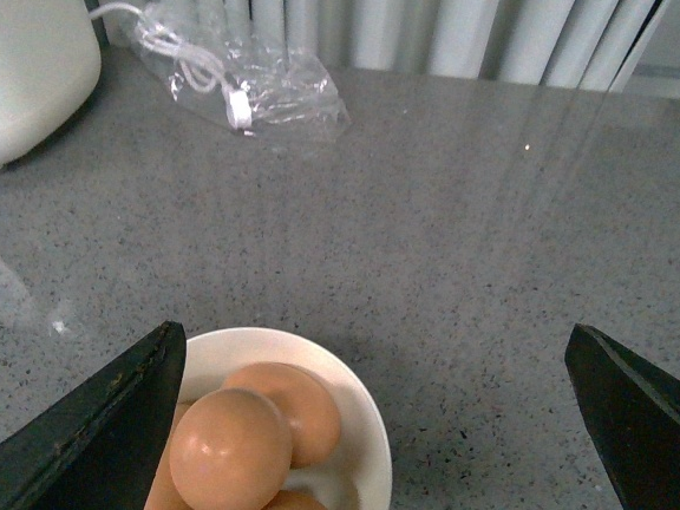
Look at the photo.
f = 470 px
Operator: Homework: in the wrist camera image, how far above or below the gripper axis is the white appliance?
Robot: up 0.013 m
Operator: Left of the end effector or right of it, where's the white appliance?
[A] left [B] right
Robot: [A] left
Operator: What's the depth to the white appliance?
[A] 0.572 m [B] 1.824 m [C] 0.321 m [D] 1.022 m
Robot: [C] 0.321 m
